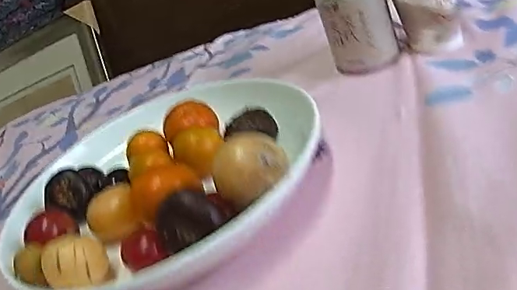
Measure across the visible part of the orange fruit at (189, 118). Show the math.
True size ≈ 4.0 cm
Edge pixels: (164, 126), (213, 112)
Size in the image = √((213 - 164)² + (126 - 112)²) = 51 px
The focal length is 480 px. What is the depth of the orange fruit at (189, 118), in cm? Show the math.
Distance from the camera = focal length × true size / size in the image = 480 × 4.0 / 51 = 37.6 cm
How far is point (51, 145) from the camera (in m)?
0.567
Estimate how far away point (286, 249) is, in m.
0.268
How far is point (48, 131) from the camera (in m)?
0.614
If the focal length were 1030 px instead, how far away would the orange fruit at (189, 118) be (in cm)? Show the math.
Distance from the camera = focal length × true size / size in the image = 1030 × 4.0 / 51 = 80.8 cm
